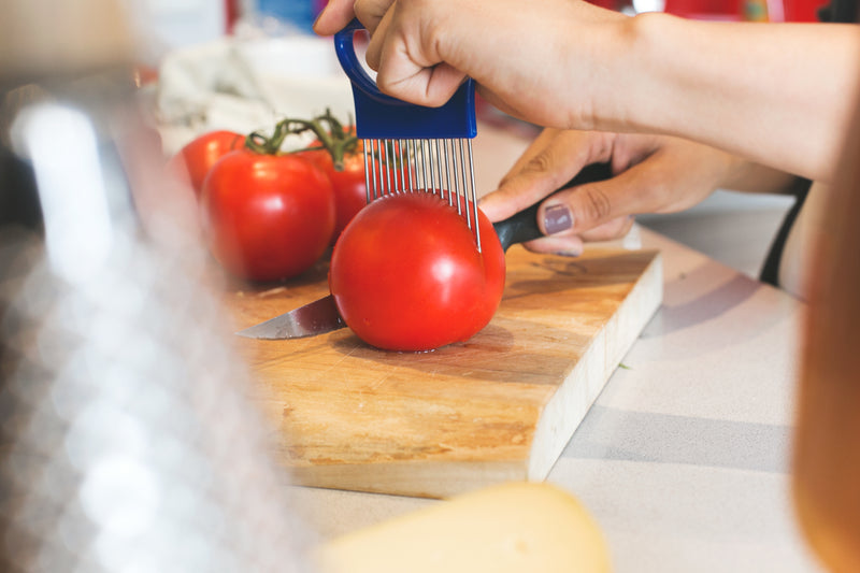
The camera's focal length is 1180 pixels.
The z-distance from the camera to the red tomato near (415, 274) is 0.566 meters.
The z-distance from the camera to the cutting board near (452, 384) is 0.546 meters.
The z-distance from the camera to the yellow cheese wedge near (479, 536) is 0.386 meters.
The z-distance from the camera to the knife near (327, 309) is 0.623 meters.
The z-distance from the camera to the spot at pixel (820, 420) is 0.297 meters.
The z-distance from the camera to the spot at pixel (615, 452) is 0.531 meters.
